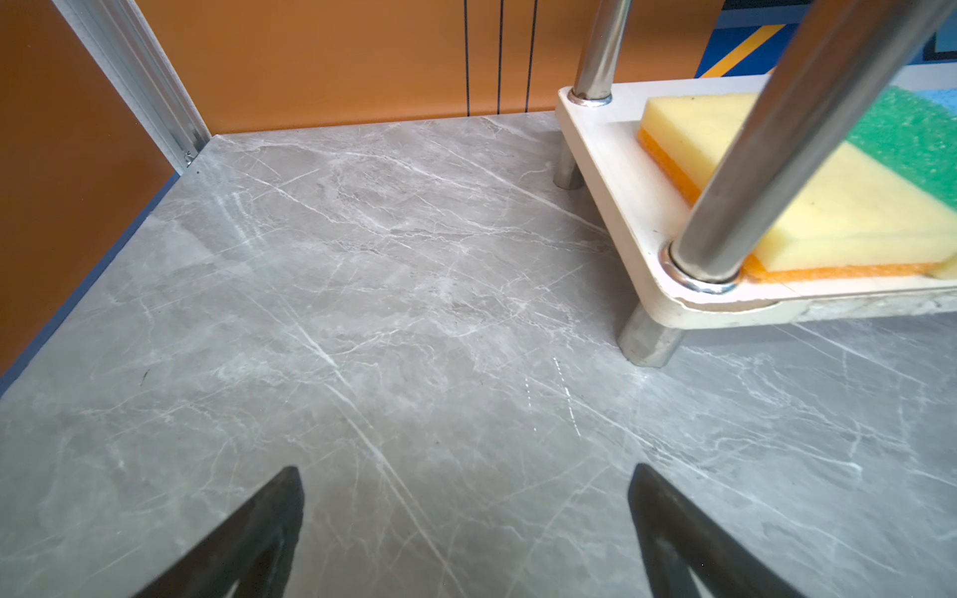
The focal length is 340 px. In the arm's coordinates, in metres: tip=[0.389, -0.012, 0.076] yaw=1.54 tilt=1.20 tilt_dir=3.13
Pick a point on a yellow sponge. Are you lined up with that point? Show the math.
Yellow sponge: pixel (859, 219)
Going straight down, the gripper lands at: (468, 531)
Gap right in the image ≈ 0.141 m
Gap up in the image ≈ 0.070 m
Image right, in the arm's axes = (cos(yaw), sin(yaw)) = (cos(1.54), sin(1.54)) = (0.031, 1.000)
Image up, in the arm's axes = (-sin(yaw), cos(yaw)) = (-1.000, 0.031)
Move = gap right * image right + gap up * image up = 0.141 * (0.031, 1.000) + 0.070 * (-1.000, 0.031) = (-0.066, 0.143) m
Target = tip + move = (0.389, -0.012) + (-0.066, 0.143) = (0.323, 0.131) m
Length of the move = sqrt((-0.066)^2 + 0.143^2) = 0.157 m
Lined up (within 0.02 m)? 0.157 >= 0.02, so no
